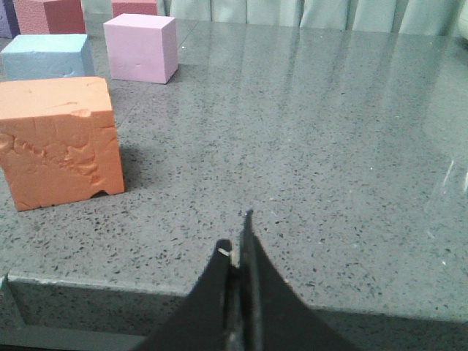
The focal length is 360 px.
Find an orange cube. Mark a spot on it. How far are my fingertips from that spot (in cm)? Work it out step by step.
Where the fingertips would meet: pixel (240, 265), depth ≈ 11.7 cm
Orange cube: pixel (61, 155), depth ≈ 20.8 cm
Ahead = object depth - fingertip depth = 20.8 - 11.7 = 9.1 cm
Right of the fingertips ≈ -10.1 cm
Down from the fingertips ≈ -3.9 cm
Total distance = sqrt(ahead^2 + right^2 + down^2) = sqrt(9.1^2 + (-10.1)^2 + (-3.9)^2) = 14.1 cm
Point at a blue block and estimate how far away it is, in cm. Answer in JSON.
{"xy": [34, 56], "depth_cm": 29.3}
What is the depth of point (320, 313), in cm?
17.1
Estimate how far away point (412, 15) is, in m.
0.674
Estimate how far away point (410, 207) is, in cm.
23.9
